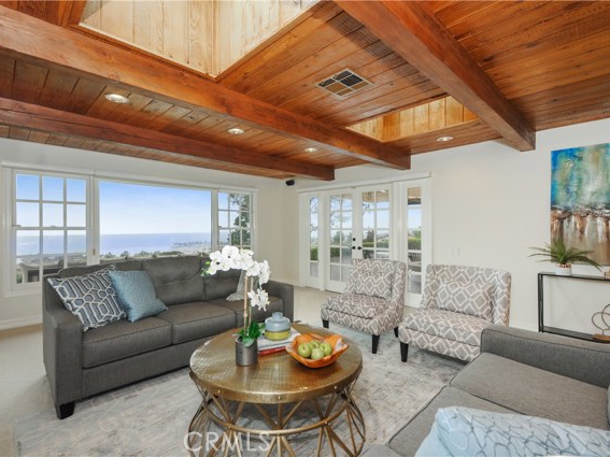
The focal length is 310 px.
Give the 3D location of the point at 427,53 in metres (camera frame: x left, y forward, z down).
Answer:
(-0.65, 1.68, -0.94)

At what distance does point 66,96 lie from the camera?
97.4 inches

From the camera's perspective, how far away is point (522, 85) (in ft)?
8.21

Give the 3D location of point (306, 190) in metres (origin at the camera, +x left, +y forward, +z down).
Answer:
(-0.02, 6.39, -0.78)

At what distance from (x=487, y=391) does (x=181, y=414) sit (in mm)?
1823

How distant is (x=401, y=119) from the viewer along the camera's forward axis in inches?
151

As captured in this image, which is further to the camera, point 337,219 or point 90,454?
point 337,219

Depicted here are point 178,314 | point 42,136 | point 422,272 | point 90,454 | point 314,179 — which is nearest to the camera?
point 90,454

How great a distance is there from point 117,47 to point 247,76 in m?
0.83

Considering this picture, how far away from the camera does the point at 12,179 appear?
149 inches

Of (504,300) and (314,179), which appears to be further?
(314,179)

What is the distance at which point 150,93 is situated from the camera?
79.7 inches

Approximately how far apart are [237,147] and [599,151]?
4.16 metres

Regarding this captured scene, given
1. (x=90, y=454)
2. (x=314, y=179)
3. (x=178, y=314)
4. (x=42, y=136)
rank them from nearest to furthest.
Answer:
(x=90, y=454) < (x=178, y=314) < (x=42, y=136) < (x=314, y=179)

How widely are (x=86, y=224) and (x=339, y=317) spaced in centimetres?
376

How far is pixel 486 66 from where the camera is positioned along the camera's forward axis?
221 cm

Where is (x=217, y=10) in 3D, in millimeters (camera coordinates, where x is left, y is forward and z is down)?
(666, 2348, -1664)

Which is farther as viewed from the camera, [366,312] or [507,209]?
[507,209]

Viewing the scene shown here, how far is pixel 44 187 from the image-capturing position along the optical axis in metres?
4.04

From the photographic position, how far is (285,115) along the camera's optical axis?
9.45ft

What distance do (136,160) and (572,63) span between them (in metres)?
5.13

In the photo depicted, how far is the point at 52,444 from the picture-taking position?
5.68 ft

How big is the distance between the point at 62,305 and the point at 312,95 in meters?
2.60
